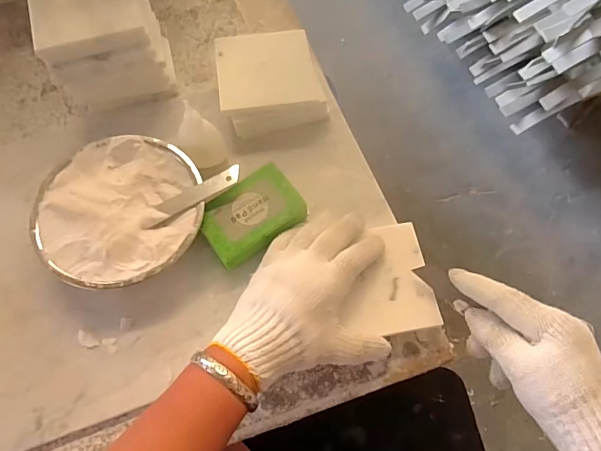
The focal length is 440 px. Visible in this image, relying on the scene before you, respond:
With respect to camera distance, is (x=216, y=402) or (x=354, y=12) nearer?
(x=216, y=402)

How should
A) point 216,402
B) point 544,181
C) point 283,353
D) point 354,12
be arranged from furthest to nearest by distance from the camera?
point 354,12 > point 544,181 > point 283,353 > point 216,402

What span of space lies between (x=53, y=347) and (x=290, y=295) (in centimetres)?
21.7

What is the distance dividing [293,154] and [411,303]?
19.9 cm

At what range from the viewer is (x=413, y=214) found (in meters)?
1.36

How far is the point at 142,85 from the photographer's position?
0.46m

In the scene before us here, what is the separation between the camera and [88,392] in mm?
372

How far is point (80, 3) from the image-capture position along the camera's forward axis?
425 millimetres

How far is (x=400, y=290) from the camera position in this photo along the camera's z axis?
0.40 m

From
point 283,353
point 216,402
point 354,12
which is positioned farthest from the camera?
point 354,12

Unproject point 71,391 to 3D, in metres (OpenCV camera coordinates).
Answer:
(-0.194, 0.140, 0.371)

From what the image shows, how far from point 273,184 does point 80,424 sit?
0.862ft

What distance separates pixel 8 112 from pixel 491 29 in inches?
50.86

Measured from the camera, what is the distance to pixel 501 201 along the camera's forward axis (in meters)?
1.37

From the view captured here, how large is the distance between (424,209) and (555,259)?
40.1cm

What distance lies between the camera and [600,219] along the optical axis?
1389 mm

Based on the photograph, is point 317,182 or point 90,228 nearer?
point 90,228

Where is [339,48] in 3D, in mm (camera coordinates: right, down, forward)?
(143, -655, 1625)

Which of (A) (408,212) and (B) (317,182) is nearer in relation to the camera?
(B) (317,182)

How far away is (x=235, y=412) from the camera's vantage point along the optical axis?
0.994 feet

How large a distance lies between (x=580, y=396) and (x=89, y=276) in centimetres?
37.9

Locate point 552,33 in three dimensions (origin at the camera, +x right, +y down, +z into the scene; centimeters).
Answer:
(65.0, -49.3, 113.2)

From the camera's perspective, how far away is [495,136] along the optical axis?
139.8cm
